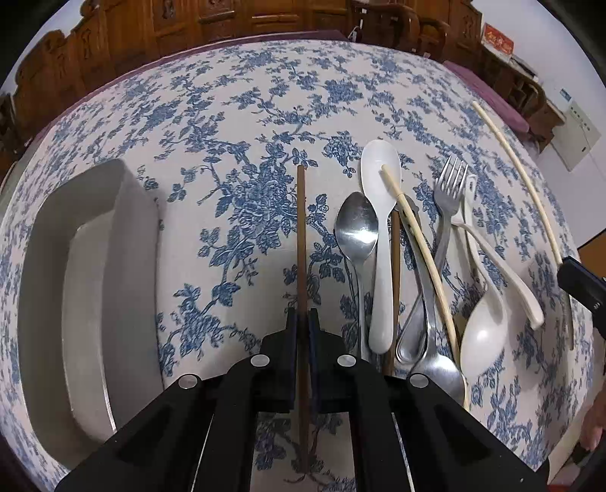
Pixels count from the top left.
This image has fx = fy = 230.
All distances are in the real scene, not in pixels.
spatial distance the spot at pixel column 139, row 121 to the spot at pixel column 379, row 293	0.34 m
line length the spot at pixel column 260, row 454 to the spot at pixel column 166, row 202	0.19 m
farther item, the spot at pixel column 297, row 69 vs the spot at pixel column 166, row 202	the spot at pixel column 297, row 69
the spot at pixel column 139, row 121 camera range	0.21 m
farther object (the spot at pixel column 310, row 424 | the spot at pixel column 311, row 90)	the spot at pixel column 311, row 90
